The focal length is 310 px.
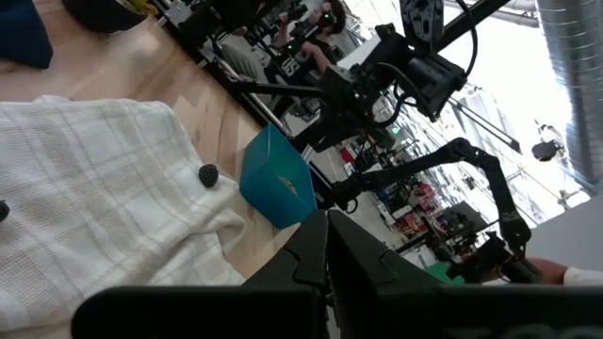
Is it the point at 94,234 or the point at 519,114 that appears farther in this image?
the point at 519,114

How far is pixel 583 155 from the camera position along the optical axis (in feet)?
9.274

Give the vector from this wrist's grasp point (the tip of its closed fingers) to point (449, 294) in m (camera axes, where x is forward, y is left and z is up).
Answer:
(-0.074, -0.007, 0.005)

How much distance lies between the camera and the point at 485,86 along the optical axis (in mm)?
3759

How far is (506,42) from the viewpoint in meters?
3.168

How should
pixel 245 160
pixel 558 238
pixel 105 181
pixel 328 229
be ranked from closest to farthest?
pixel 328 229 → pixel 105 181 → pixel 245 160 → pixel 558 238

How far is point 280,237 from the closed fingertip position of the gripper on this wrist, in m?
0.410

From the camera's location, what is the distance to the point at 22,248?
0.163m

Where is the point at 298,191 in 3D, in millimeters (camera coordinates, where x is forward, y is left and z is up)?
(599, 10, -37)

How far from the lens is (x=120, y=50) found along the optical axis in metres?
0.434

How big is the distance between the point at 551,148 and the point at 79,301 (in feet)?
13.771

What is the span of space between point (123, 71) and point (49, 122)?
229 mm

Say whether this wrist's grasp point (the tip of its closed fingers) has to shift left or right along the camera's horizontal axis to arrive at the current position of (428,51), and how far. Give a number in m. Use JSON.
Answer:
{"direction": "right", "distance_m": 0.177}

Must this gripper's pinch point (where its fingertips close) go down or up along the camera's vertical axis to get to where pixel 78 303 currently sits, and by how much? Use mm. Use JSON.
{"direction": "down", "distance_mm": 57}

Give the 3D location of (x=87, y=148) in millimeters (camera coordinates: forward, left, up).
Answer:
(235, 168, 19)

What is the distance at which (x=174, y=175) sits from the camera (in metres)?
0.324

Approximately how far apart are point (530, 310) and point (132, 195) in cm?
28.5

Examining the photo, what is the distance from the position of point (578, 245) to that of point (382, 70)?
3.411 meters

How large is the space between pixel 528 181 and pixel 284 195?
4297mm

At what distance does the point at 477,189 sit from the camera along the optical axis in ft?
11.954

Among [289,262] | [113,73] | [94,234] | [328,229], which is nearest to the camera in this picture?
[289,262]

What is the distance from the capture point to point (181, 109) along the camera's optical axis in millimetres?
484

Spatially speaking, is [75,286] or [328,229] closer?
[328,229]

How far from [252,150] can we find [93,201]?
0.351 m

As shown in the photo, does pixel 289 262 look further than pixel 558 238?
No

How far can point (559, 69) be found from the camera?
2.436m

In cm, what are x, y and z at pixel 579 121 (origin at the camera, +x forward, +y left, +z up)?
(261.6, -239.2, 44.8)
